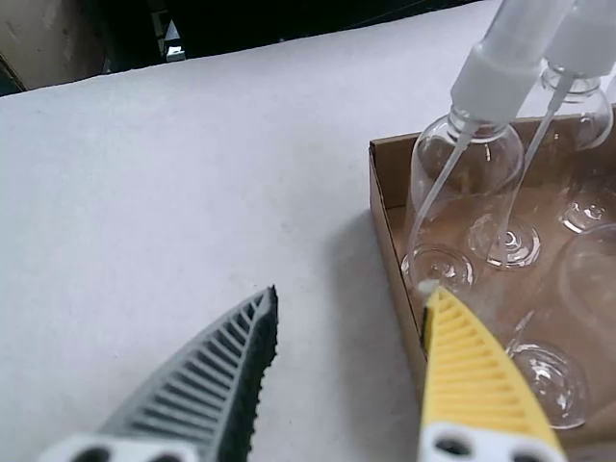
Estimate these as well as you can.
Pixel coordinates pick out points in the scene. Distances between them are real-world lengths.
distance from point (113, 172) to point (461, 146) is roughly 25.0cm
The segment joining point (44, 131) and point (155, 151) has a length of 10.9cm.
Point (155, 151) lies at roughly 32.7cm from the camera.
The z-distance from the camera to point (113, 172) is 31.6cm.
Point (437, 101) has a depth from the camera of 33.3cm.
